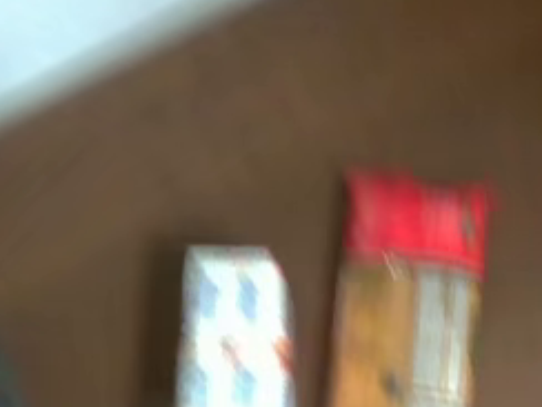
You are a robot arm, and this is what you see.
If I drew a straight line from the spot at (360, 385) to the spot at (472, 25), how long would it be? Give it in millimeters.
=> About 280 mm.
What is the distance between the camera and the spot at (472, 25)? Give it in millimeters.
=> About 543 mm.
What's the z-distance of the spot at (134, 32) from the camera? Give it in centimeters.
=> About 58.1 cm.
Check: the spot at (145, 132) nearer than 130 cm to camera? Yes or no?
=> Yes.
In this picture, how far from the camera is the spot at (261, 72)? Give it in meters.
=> About 0.559 m.
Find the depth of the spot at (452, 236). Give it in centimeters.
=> About 46.7 cm.
